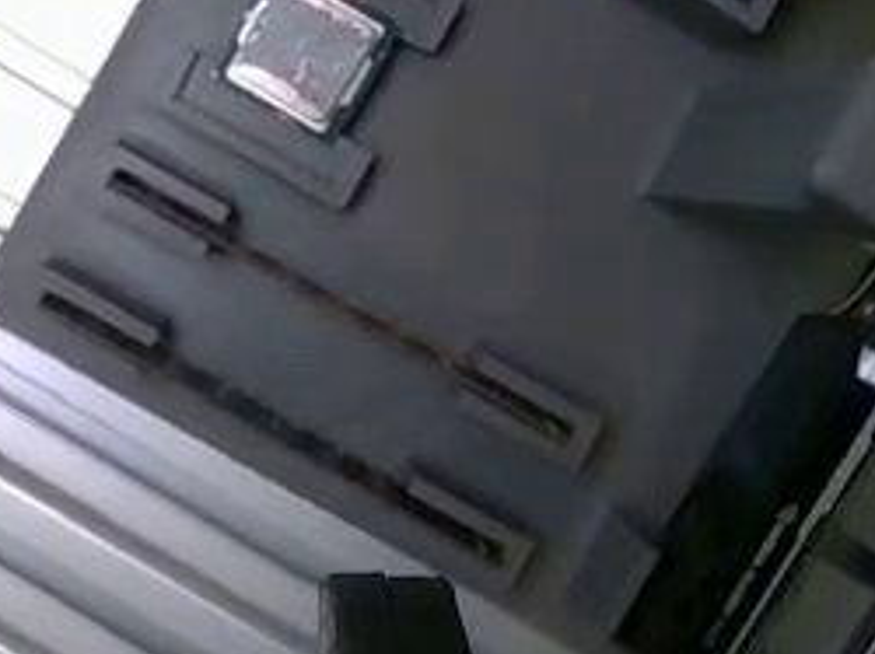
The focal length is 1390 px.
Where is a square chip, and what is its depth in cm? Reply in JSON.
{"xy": [306, 47], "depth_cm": 35.8}
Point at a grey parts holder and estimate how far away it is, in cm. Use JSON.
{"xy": [432, 309], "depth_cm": 37.0}
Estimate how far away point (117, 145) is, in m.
0.347
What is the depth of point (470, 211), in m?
0.370
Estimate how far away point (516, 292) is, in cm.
37.0
